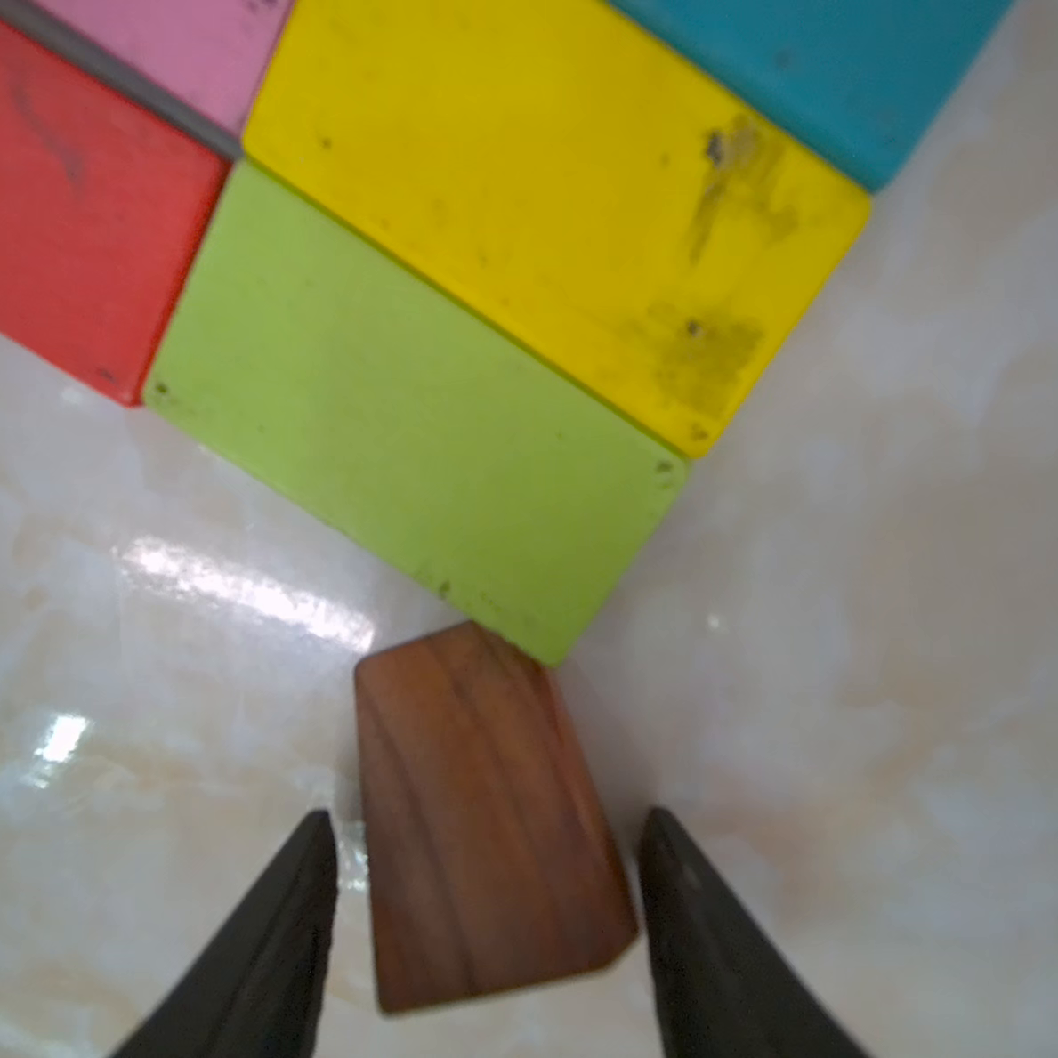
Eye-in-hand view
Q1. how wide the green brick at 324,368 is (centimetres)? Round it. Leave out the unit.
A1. 3

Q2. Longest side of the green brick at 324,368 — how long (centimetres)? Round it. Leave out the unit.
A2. 6

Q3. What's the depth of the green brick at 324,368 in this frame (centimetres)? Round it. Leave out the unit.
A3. 7

